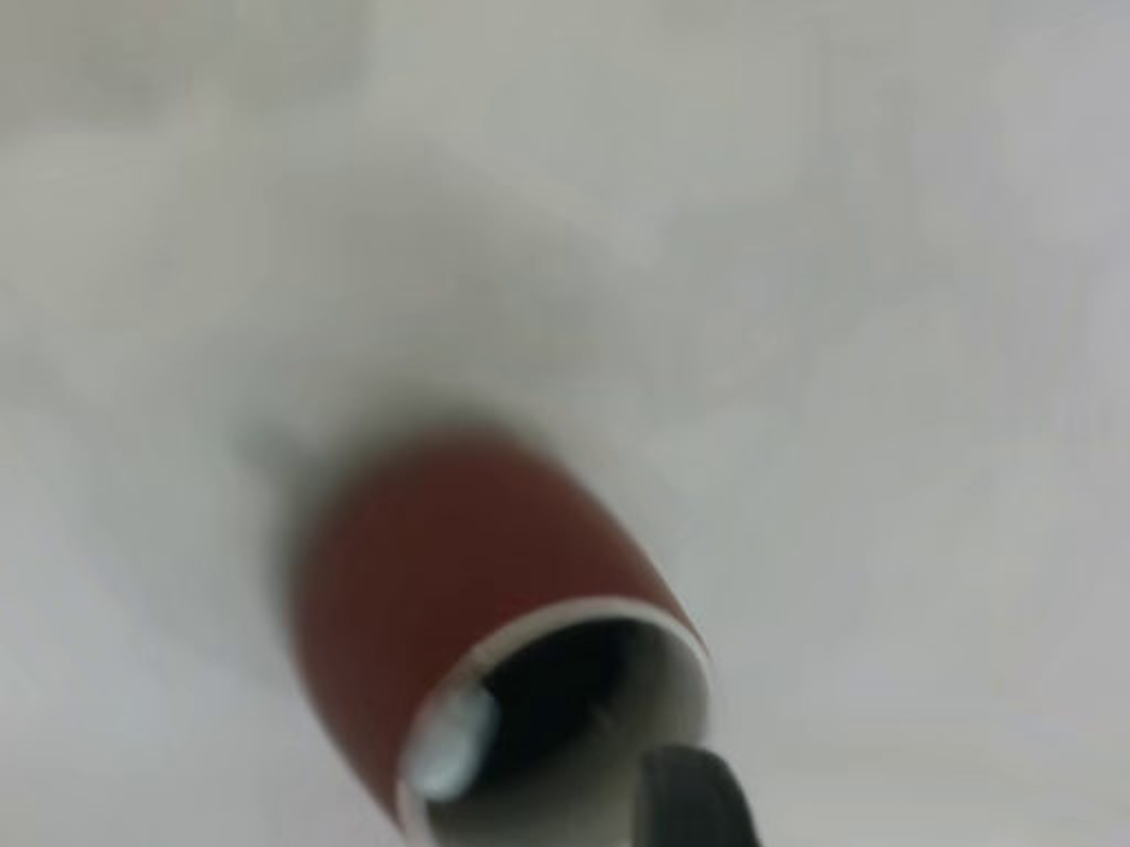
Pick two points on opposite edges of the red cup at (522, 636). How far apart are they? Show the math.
Actual size ≈ 8.8 cm
Edge pixels: (354, 768), (636, 548)
Size in the image = √((636 - 354)² + (768 - 548)²) = 358 px
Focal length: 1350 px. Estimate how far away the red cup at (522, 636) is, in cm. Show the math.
Depth = focal length × actual size / size in the image = 1350 × 8.8 / 358 = 33.2 cm
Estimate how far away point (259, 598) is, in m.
0.37
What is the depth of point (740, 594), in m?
0.42
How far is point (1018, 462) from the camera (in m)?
0.44
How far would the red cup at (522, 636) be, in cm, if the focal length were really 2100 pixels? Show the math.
Depth = focal length × actual size / size in the image = 2100 × 8.8 / 358 = 51.6 cm
